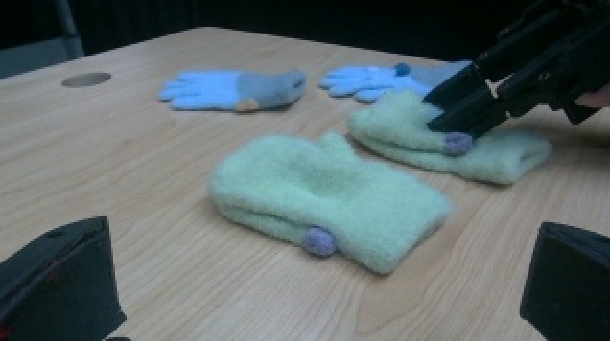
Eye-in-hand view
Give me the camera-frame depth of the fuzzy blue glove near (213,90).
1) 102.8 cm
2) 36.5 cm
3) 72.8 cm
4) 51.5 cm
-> 2
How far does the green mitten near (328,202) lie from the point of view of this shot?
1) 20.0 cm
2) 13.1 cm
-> 1
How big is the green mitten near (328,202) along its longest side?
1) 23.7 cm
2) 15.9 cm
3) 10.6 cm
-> 3
